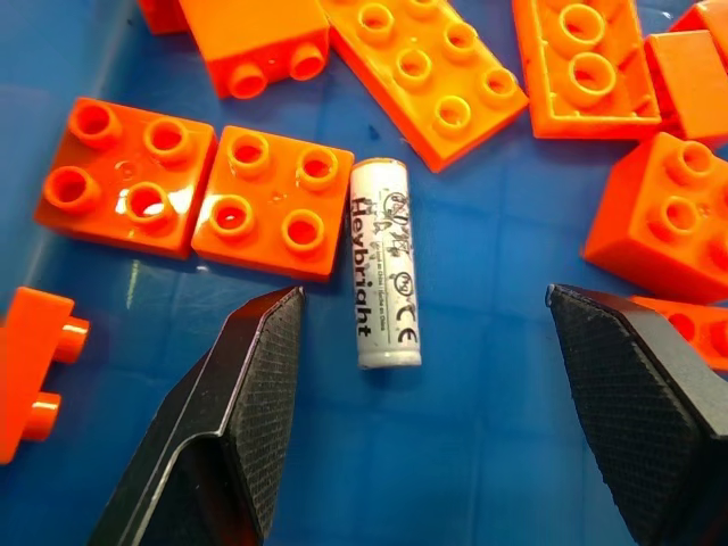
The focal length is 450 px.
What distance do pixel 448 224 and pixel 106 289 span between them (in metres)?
0.082

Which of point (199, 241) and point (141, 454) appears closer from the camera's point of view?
point (141, 454)

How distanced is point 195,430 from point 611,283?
4.21 inches

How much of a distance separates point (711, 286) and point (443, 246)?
0.063 m

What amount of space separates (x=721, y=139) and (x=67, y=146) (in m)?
0.156

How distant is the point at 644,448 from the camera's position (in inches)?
2.61

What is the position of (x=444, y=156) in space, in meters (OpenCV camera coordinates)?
(0.021, -0.028, 0.108)

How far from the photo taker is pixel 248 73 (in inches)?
4.06

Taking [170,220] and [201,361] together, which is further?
[170,220]

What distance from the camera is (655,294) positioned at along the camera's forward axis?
4.57 inches

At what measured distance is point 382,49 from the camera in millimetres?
111

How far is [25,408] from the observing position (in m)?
0.082

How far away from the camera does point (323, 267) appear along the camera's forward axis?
98mm

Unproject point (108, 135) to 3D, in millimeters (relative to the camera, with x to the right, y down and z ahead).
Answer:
(-51, -28, 92)

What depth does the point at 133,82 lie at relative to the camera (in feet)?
0.356

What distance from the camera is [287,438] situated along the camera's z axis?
0.082 meters

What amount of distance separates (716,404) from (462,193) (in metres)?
0.072

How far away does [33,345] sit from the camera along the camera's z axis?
84 millimetres

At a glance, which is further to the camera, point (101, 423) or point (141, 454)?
point (101, 423)

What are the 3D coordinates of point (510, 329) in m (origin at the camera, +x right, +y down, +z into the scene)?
(0.038, 0.014, 0.111)
